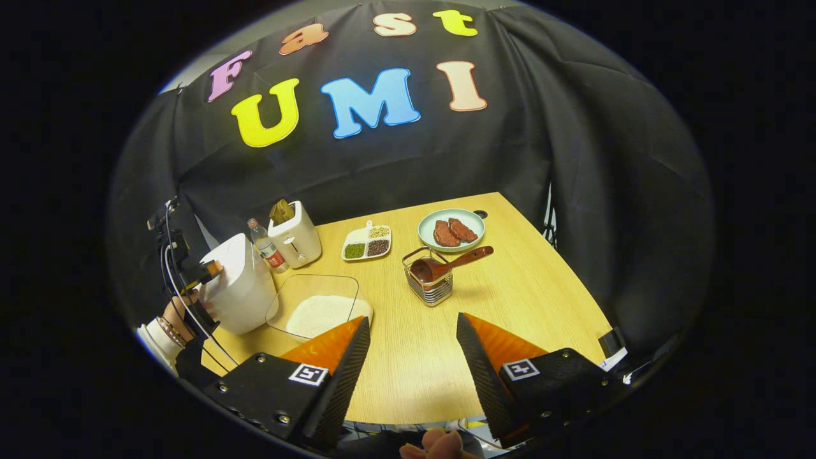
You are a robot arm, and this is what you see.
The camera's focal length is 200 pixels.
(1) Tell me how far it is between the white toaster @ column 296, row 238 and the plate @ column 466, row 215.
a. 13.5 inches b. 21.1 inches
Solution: b. 21.1 inches
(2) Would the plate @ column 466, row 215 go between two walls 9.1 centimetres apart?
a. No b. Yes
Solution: a. No
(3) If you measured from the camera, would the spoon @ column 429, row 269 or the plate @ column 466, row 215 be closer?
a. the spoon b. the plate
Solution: a. the spoon
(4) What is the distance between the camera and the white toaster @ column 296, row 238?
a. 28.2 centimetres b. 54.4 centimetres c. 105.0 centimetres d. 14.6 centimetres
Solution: b. 54.4 centimetres
